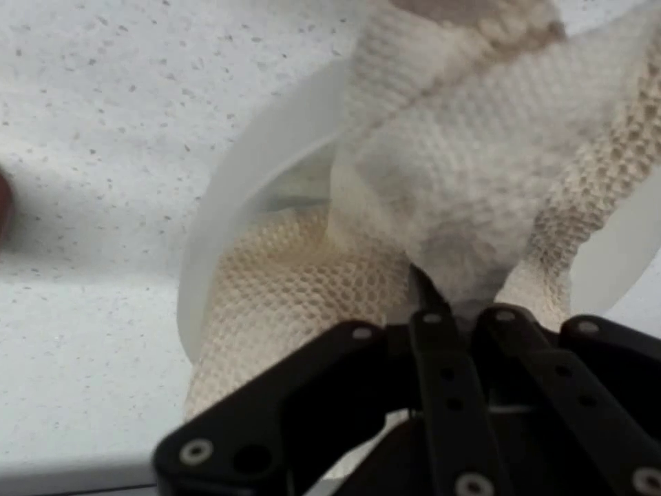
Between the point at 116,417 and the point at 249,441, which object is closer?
the point at 249,441

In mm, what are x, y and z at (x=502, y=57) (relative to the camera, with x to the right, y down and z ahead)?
(45, -50, 130)

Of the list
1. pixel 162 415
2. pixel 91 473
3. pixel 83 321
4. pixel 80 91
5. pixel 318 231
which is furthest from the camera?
pixel 91 473

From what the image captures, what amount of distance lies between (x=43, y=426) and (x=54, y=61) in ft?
1.00

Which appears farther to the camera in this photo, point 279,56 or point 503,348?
point 279,56

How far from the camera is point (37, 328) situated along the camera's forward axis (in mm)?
304

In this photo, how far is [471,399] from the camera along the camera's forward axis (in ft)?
0.29

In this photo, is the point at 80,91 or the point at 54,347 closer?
the point at 80,91

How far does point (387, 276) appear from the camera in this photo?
0.15 metres

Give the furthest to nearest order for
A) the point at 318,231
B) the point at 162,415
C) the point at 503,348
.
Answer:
the point at 162,415, the point at 318,231, the point at 503,348

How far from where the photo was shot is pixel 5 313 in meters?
0.29

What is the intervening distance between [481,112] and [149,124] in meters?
0.15

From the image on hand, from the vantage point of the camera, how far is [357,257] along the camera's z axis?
0.16m

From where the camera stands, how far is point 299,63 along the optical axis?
0.691 feet

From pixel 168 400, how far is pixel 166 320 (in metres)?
0.11

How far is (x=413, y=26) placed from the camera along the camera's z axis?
0.13 m

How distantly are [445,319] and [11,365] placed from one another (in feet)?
1.02

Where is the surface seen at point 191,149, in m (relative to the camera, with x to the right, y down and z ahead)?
(-0.064, -0.045, 0.232)

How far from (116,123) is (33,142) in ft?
0.11

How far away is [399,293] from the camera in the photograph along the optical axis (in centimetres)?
15.3

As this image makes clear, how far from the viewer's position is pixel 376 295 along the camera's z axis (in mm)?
154

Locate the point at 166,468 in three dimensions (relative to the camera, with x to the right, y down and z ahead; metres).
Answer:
(-0.026, 0.035, 0.082)
